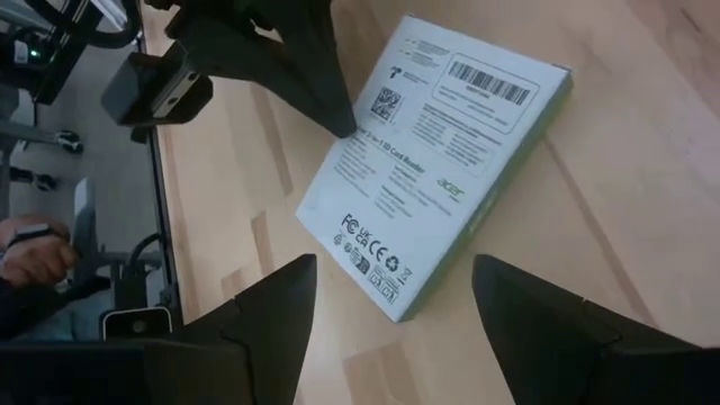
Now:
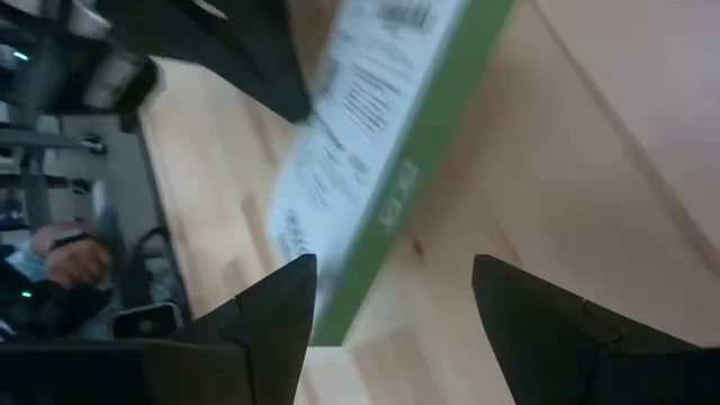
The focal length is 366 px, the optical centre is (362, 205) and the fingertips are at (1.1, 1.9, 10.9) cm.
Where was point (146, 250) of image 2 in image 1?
[143, 255]
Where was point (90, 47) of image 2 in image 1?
[155, 64]
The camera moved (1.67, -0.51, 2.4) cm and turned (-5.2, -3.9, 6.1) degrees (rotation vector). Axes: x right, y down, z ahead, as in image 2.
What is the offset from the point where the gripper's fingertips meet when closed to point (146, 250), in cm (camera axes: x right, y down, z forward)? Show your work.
In image 1: (143, 255)
Lens distortion: small
Corrected for the turn = (143, 255) rotated by (5.2, 3.9, -6.1) degrees = (182, 241)
Parallax in x = 182 − 146 = 36 px
Pixels from centre = 182 − 362 = -180 px
Depth = (focal length × move right − pixels from centre × move ahead) ÷ parallax = (366 × 1.67 − (-180) × 2.4) ÷ 36 = (611.22 − (-432)) ÷ 36 = 1043.22 ÷ 36 = 29.0 cm
Right of the camera ≈ -17.3 cm
Down from the camera ≈ 3.6 cm
Offset = (right, down, depth) − fingertips = (-17.3, 3.6, 29.0) − (1.1, 1.9, 10.9) = (-18.4, 1.7, 18.1) cm
Would closing now pinch that exact spot? no
